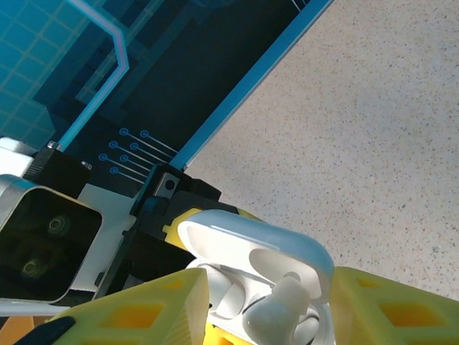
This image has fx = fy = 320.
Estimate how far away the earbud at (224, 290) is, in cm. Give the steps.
True size ≈ 1.6 cm
Edge pixels: (221, 272), (230, 318)
Size in pixels = √((230 − 221)² + (318 − 272)²) = 47 px
Distance = focal length × true size ÷ size in pixels = 320 × 1.6 ÷ 47 = 10.9 cm
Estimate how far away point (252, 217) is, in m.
0.143
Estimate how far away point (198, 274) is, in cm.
8.4
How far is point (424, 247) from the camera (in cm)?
38.1
